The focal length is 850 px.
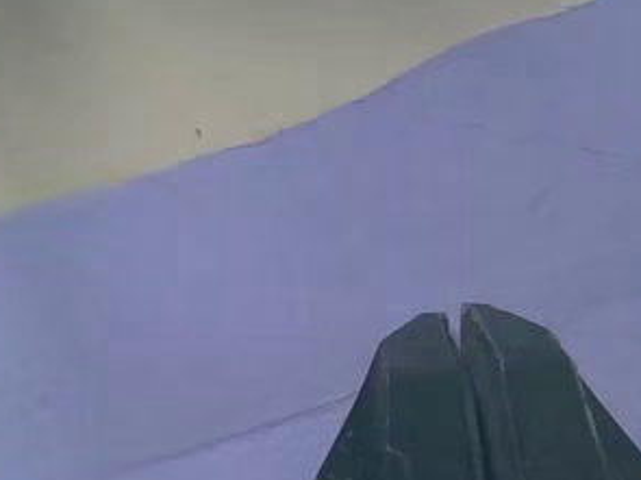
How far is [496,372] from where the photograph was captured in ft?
0.239

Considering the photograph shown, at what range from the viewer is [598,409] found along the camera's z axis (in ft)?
0.232

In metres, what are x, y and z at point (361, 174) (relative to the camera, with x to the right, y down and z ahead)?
(0.007, -0.010, 0.136)

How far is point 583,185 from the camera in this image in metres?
0.128

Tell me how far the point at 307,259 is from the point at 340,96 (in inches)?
1.36

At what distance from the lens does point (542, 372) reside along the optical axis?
0.073 m

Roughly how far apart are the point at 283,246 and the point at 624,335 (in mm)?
51

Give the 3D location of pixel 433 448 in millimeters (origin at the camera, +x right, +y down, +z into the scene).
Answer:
(9, 17, 67)

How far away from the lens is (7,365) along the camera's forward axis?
0.125 meters

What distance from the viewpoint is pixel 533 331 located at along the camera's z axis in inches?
3.17

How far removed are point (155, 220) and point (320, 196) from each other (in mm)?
26

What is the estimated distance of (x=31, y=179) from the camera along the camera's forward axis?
15.0cm

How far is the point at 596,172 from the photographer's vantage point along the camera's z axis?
130 mm

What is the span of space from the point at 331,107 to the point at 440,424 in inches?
3.38

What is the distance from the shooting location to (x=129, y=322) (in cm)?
12.5

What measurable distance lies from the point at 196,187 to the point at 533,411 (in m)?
0.083

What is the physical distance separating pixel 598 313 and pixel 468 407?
0.166ft

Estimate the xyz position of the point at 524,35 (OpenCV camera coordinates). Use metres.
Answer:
(0.036, -0.036, 0.149)
